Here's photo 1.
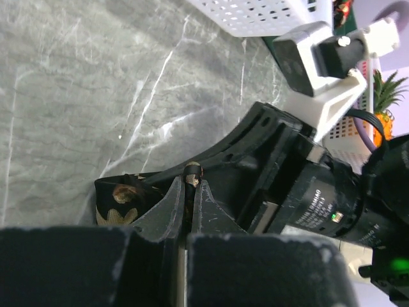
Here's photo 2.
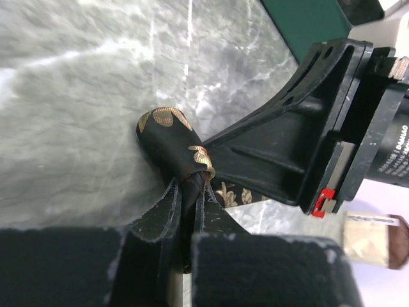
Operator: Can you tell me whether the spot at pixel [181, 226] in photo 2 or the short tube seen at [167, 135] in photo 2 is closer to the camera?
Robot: The spot at pixel [181, 226] in photo 2.
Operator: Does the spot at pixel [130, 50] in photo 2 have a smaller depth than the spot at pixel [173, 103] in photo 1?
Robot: Yes.
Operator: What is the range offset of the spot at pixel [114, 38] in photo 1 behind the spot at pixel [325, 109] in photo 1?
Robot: 37 mm.
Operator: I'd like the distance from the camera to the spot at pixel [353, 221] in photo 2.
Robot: 592 mm.
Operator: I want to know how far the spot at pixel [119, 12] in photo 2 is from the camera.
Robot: 152 mm.
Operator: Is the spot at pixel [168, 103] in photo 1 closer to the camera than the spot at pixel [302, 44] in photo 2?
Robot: Yes.
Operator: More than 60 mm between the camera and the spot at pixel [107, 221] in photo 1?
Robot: Yes.
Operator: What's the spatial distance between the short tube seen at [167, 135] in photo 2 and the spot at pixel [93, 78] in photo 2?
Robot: 52 mm.
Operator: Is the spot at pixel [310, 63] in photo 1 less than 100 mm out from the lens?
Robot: No.
